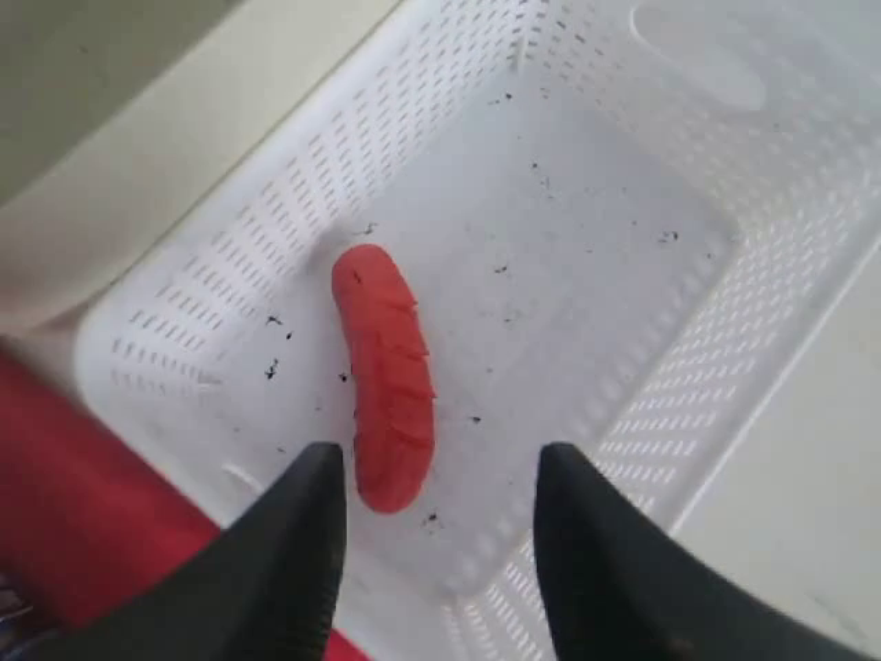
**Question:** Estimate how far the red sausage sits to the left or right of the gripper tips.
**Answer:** 0.7 in left

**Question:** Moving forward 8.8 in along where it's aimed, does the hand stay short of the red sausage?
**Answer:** no

